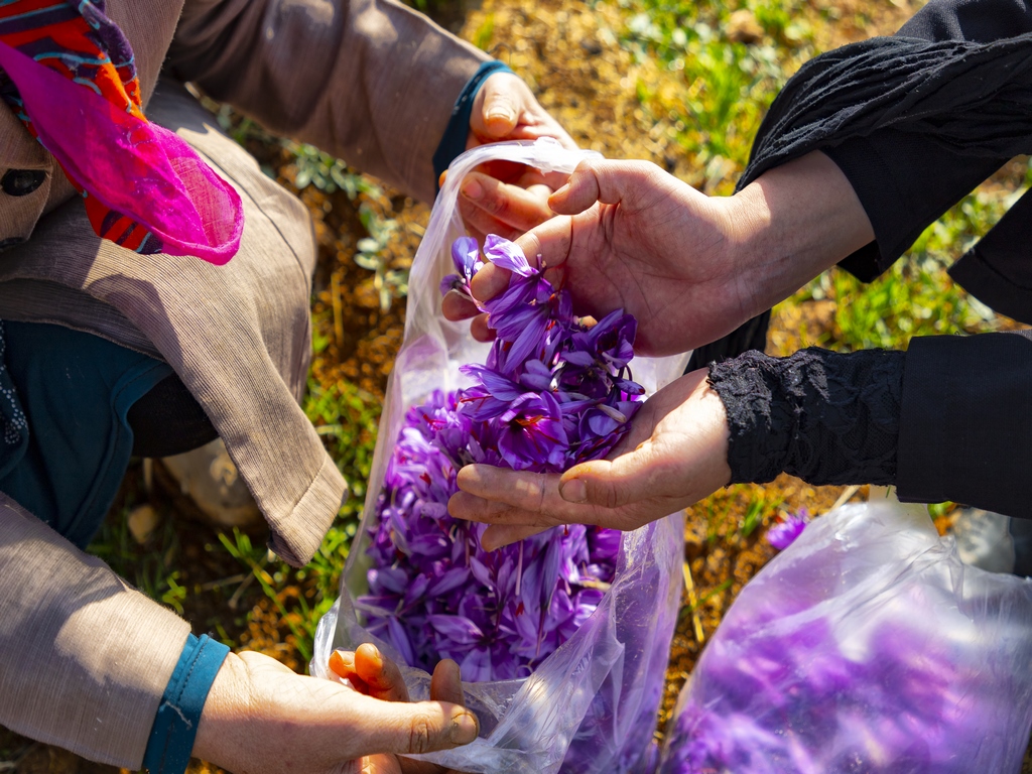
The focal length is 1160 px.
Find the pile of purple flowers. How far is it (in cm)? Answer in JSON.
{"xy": [505, 427], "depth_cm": 72.4}
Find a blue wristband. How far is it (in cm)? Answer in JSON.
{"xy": [462, 119], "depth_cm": 85.0}
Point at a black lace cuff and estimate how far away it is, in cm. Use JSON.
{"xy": [812, 416], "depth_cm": 67.5}
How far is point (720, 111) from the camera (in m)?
1.132
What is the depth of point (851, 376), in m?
0.684
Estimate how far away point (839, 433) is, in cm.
67.5
